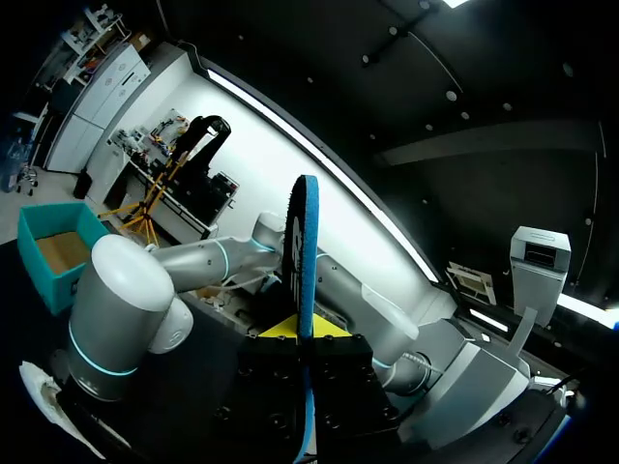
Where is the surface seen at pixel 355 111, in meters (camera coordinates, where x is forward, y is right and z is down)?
(2.589, 0.709, -1.875)

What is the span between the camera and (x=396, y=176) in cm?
319.5

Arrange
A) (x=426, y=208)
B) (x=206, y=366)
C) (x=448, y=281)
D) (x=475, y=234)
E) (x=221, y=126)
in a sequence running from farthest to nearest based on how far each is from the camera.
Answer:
(x=448, y=281) → (x=426, y=208) → (x=475, y=234) → (x=221, y=126) → (x=206, y=366)

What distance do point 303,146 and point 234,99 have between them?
146.6 cm

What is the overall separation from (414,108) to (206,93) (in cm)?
316.7

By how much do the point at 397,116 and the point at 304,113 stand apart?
4.434 ft

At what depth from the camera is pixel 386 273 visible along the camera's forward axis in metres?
3.89

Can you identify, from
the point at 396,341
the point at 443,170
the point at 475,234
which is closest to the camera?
the point at 396,341

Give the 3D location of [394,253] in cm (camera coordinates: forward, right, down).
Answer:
(389.8, 175.2, 34.3)

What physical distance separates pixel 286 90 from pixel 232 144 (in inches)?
46.63

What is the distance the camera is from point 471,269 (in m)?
2.35

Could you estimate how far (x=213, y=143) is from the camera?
196.3 centimetres

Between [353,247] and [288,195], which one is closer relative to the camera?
[288,195]

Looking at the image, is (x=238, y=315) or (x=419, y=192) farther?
(x=419, y=192)

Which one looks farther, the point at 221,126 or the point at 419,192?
the point at 419,192

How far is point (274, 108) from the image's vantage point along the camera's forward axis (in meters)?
2.47

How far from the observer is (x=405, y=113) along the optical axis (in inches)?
77.75

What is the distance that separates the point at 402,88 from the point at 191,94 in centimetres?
322.1

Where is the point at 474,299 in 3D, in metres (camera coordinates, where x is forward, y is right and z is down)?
(2.977, 3.370, 1.262)

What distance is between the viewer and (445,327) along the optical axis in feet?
1.40

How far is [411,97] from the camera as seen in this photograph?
1684 mm

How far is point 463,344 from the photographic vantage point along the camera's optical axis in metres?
0.34

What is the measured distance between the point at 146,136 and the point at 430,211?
519.9 centimetres
